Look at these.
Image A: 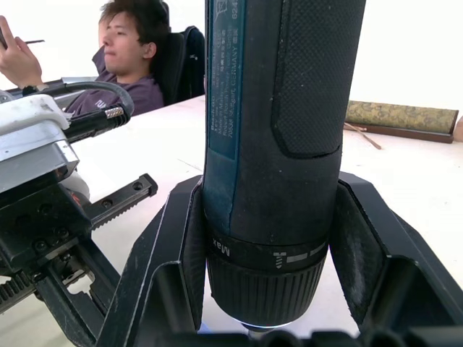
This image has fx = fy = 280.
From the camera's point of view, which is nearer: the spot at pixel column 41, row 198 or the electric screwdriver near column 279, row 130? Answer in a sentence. Of the spot at pixel column 41, row 198 and the electric screwdriver near column 279, row 130, the one in front from the camera's view is the electric screwdriver near column 279, row 130.
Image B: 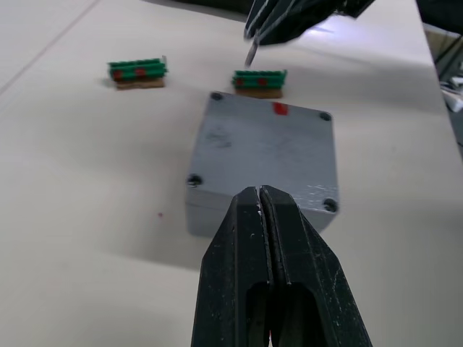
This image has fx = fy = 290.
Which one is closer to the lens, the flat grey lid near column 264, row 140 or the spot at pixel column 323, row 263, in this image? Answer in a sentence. The flat grey lid near column 264, row 140 and the spot at pixel column 323, row 263 differ in depth, and the closer of them is the spot at pixel column 323, row 263.
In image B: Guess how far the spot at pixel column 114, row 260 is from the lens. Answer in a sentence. The photo places the spot at pixel column 114, row 260 at a depth of 144 millimetres.
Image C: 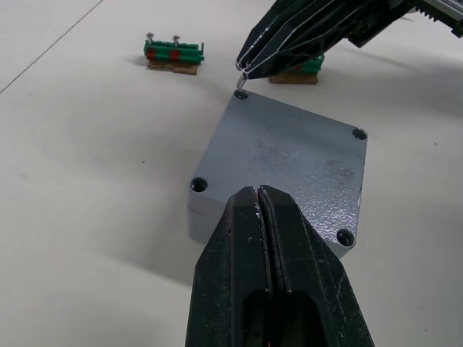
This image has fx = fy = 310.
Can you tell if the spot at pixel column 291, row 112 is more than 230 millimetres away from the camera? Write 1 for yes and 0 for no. 0
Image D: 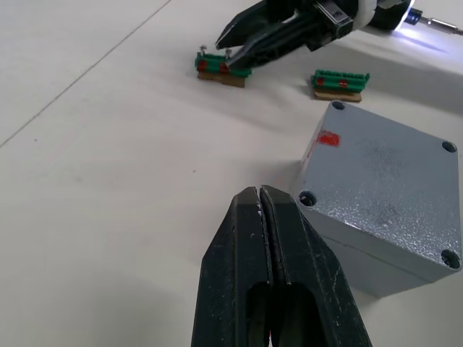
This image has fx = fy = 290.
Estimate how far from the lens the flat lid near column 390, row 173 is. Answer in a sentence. Along the camera's viewing axis, the flat lid near column 390, row 173 is 123 millimetres out.
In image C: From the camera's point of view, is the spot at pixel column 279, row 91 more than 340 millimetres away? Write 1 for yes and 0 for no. 0
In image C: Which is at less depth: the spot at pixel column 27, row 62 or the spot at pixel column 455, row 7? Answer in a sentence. Comparing the spot at pixel column 27, row 62 with the spot at pixel column 455, row 7, the nearer to the camera is the spot at pixel column 455, row 7.
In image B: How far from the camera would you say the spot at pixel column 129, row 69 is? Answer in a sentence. The spot at pixel column 129, row 69 sits 221 millimetres from the camera.
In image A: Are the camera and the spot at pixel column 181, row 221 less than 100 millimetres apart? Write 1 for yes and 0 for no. 1
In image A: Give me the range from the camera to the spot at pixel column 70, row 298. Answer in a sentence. Looking through the camera, the spot at pixel column 70, row 298 is about 116 millimetres away.
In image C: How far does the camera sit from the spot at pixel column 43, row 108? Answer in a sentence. The spot at pixel column 43, row 108 sits 204 millimetres from the camera.
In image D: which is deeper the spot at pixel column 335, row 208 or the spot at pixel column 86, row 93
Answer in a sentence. Out of the spot at pixel column 335, row 208 and the spot at pixel column 86, row 93, the one further from the camera is the spot at pixel column 86, row 93.
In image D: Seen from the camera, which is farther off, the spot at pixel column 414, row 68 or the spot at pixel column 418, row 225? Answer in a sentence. Looking at the spot at pixel column 414, row 68 and the spot at pixel column 418, row 225, the one further back is the spot at pixel column 414, row 68.
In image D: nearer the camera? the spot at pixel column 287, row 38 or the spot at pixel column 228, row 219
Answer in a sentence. When the spot at pixel column 287, row 38 and the spot at pixel column 228, row 219 are compared by distance to the camera, the closer is the spot at pixel column 228, row 219.
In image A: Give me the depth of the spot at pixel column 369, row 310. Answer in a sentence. From the look of it, the spot at pixel column 369, row 310 is 64 millimetres from the camera.
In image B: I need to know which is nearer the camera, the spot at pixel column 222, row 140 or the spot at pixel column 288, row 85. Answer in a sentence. Of the two, the spot at pixel column 222, row 140 and the spot at pixel column 288, row 85, the one nearest the camera is the spot at pixel column 222, row 140.
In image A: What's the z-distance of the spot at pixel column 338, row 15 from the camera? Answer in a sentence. From the look of it, the spot at pixel column 338, row 15 is 58 millimetres from the camera.
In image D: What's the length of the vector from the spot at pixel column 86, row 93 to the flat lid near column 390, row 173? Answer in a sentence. Taking depth into account, the spot at pixel column 86, row 93 and the flat lid near column 390, row 173 are 202 millimetres apart.
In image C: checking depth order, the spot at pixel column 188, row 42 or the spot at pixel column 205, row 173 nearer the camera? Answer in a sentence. Of the two, the spot at pixel column 188, row 42 and the spot at pixel column 205, row 173, the one nearest the camera is the spot at pixel column 205, row 173.
